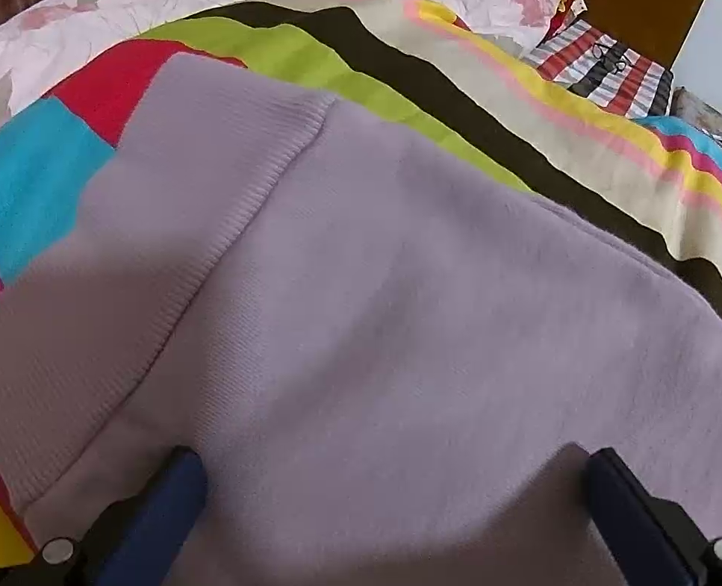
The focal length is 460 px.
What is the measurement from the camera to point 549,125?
9.04 inches

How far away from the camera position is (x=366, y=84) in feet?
0.64

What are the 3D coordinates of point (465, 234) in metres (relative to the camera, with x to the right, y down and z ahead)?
(0.029, -0.017, 0.126)

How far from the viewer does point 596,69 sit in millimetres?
877

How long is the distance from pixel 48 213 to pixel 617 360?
197mm

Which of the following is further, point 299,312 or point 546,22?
point 546,22

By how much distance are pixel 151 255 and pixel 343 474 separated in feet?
0.25

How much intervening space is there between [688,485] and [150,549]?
134 millimetres

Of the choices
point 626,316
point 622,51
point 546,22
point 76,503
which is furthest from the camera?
point 622,51

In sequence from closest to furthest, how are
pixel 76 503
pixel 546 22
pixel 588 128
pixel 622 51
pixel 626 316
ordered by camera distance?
1. pixel 76 503
2. pixel 626 316
3. pixel 588 128
4. pixel 546 22
5. pixel 622 51

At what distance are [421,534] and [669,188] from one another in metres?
0.24

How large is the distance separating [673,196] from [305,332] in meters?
0.23

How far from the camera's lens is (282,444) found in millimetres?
99

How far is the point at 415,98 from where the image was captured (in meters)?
0.20

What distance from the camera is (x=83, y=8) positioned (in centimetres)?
57.2

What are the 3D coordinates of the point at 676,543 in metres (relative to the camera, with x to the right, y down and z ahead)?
(0.056, 0.045, 0.060)

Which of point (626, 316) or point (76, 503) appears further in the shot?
point (626, 316)

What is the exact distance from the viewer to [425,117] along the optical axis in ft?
0.62

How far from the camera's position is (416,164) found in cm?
13.2

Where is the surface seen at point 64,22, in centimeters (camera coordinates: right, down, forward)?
(-34.6, -31.8, 38.2)

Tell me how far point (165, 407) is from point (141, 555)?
0.04m

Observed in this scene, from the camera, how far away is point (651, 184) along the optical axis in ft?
0.71
